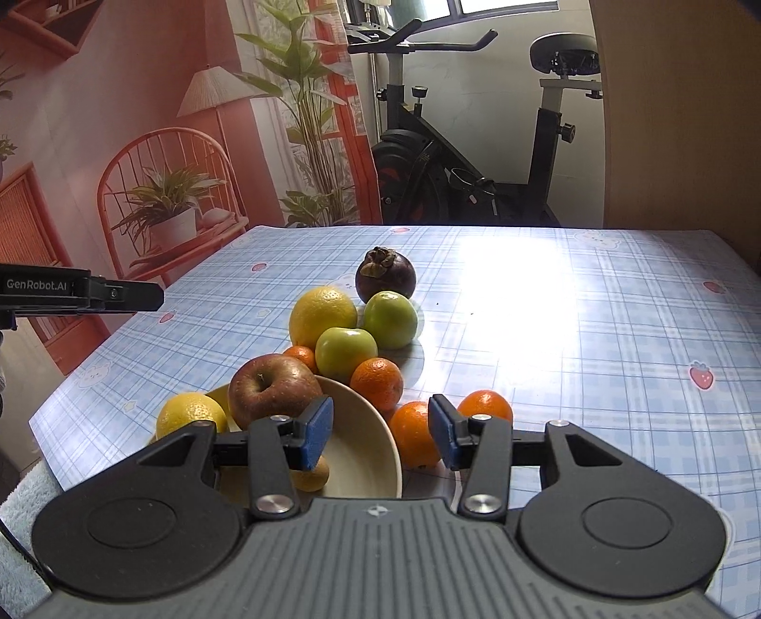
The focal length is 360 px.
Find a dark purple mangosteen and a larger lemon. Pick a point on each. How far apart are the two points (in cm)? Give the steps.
Dark purple mangosteen: at (385, 279), depth: about 32.5 cm
Larger lemon: at (322, 314), depth: about 28.9 cm
Offset across the image: about 6.2 cm
Depth offset = 32.5 - 28.9 = 3.6 cm
Total distance = sqrt(offset across the image^2 + depth offset^2) = sqrt(6.2^2 + 3.6^2) = 7.2 cm
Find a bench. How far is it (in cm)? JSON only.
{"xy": [595, 343], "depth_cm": 25.3}
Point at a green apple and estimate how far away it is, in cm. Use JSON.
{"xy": [346, 350], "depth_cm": 25.6}
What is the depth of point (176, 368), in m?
0.346
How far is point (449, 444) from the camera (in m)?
0.097
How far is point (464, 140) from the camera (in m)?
1.306
